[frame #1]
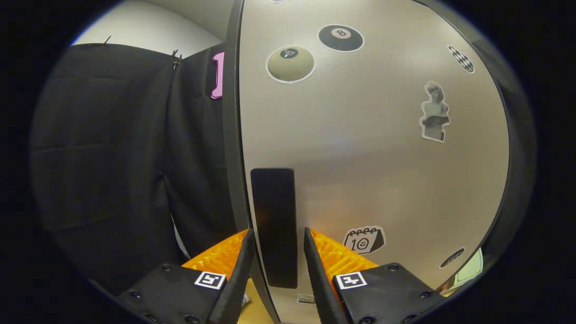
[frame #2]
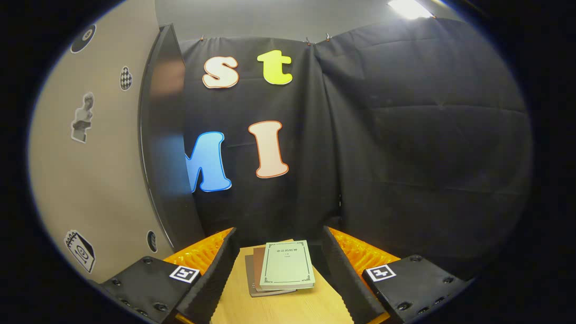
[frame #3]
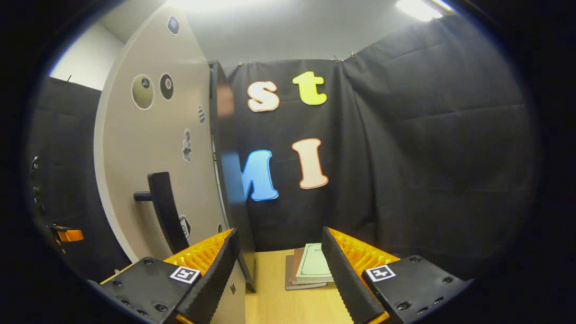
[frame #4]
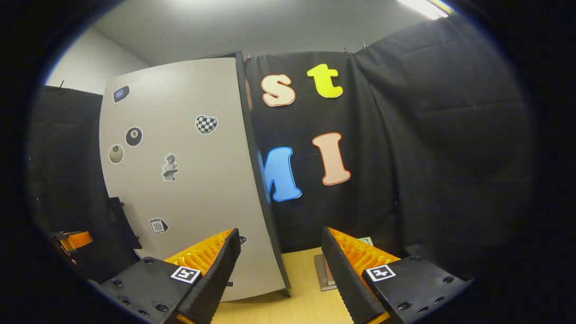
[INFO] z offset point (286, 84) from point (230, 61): 52.7cm.
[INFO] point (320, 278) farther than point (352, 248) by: 39.4cm.
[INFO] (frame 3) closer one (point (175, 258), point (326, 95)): Point (175, 258).
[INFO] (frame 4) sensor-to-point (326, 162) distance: 89.8cm.
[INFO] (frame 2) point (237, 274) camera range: 37.8cm.
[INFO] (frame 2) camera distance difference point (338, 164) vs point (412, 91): 28.2cm.
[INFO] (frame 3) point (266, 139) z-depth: 65.3cm.
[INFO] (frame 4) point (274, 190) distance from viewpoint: 86.7cm.
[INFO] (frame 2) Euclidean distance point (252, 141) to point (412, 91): 52.7cm.
